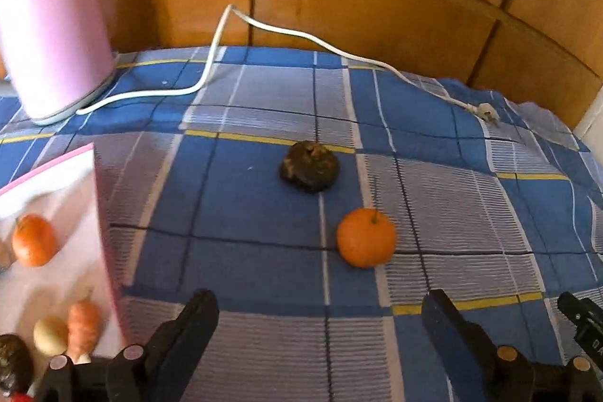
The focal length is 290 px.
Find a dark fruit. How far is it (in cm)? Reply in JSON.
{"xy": [310, 167], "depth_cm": 22.4}
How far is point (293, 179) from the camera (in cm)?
22.7
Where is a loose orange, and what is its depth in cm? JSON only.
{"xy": [366, 238], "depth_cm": 18.3}
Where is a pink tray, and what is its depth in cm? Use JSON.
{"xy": [104, 240], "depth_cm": 14.9}
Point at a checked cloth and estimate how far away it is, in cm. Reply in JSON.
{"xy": [252, 212], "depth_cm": 21.4}
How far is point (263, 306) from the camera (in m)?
0.172
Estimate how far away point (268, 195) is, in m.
0.226
